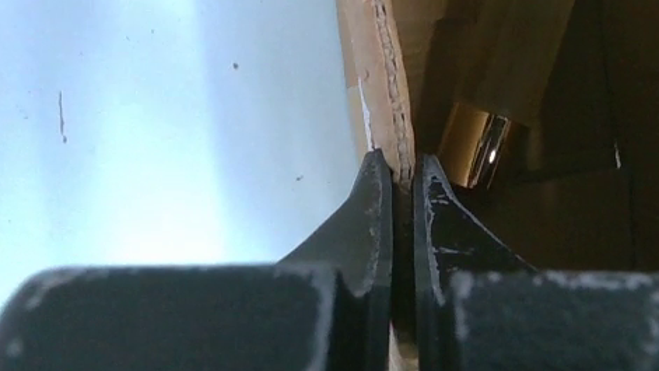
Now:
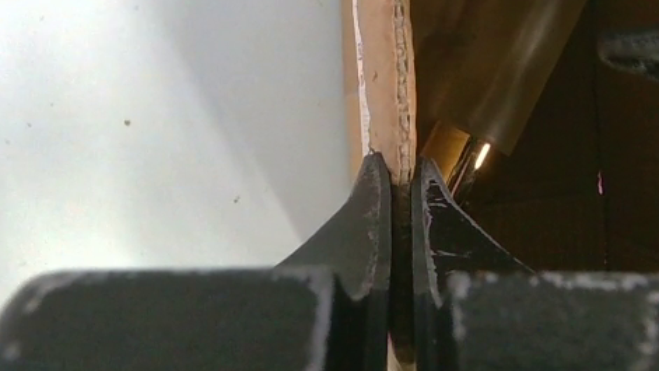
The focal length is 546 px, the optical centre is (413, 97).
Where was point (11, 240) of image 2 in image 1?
[91, 124]
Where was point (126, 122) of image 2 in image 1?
[235, 64]
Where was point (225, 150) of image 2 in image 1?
[309, 129]
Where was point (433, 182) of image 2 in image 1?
on the gripper
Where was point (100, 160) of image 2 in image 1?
[197, 88]
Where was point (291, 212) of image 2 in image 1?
hidden
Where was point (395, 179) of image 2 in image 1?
on the gripper
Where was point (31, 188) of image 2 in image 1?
[128, 86]
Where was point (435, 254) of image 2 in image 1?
on the gripper
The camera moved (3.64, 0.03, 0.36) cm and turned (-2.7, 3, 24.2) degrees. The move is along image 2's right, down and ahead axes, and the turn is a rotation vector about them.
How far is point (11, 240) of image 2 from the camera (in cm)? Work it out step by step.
Same point in image 1: (91, 124)
Lens distortion: small
Corrected for the turn = (91, 124) rotated by (2.7, -3, -24.2) degrees = (90, 238)
Parallax in x = 90 - 11 = 79 px
Pixels from centre = 90 - 413 = -323 px
Depth = (focal length * move right - pixels from centre * move ahead) / parallax = (546 * 3.64 - (-323) * 0.36) / 79 = (1987.44 - (-116.28)) / 79 = 2103.72 / 79 = 26.6 cm
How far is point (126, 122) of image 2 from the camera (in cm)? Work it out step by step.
Same point in image 1: (235, 64)
Lens distortion: small
Corrected for the turn = (235, 64) rotated by (2.7, -3, -24.2) degrees = (200, 122)
Parallax in x = 200 - 126 = 74 px
Pixels from centre = 200 - 413 = -213 px
Depth = (focal length * move right - pixels from centre * move ahead) / parallax = (546 * 3.64 - (-213) * 0.36) / 74 = (1987.44 - (-76.68)) / 74 = 2064.12 / 74 = 27.9 cm
